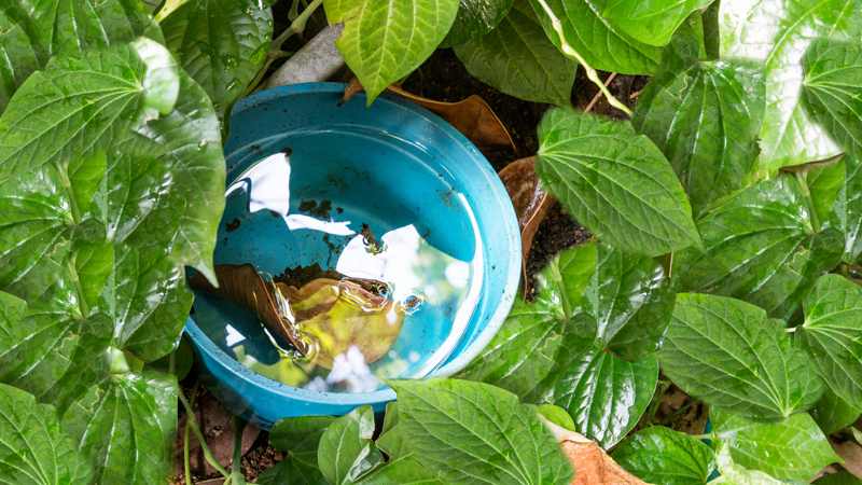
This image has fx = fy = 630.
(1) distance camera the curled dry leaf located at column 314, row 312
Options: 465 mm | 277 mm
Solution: 465 mm
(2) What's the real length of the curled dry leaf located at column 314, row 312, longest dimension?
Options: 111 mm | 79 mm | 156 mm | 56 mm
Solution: 156 mm
